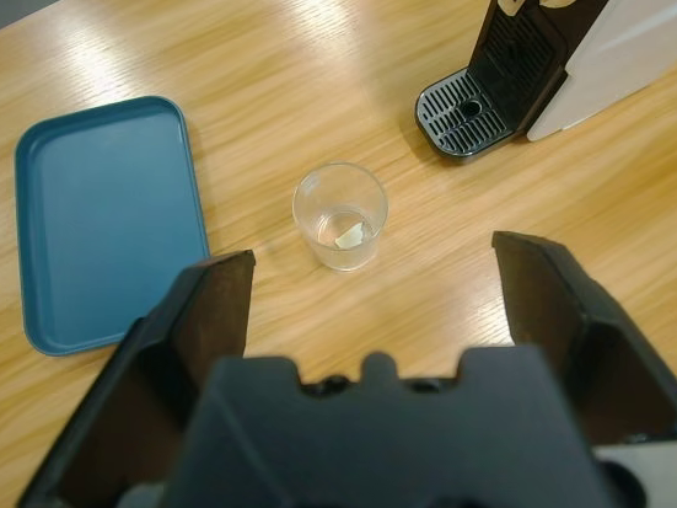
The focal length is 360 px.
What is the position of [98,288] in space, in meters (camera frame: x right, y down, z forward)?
(-0.222, 0.033, 0.357)

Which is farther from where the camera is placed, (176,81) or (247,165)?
(176,81)

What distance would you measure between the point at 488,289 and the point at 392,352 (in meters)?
0.109

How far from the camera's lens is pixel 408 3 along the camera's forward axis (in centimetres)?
42.3

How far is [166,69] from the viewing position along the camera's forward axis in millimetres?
417

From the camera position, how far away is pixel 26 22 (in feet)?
1.461

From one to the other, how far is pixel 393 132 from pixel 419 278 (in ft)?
0.510

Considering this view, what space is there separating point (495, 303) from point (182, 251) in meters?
0.301

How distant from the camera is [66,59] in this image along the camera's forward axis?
1.405 ft

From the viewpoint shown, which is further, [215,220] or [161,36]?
[161,36]

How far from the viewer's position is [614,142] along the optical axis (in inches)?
14.36

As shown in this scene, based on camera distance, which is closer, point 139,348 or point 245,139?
point 139,348

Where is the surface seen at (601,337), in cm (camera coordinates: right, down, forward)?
(5.3, 1.7, 6.9)

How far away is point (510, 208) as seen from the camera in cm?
35.3

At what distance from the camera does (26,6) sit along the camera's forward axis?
1.440 meters

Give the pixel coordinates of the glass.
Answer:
(339,215)

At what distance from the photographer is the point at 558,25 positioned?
251mm

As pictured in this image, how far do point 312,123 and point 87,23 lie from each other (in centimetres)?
28.4
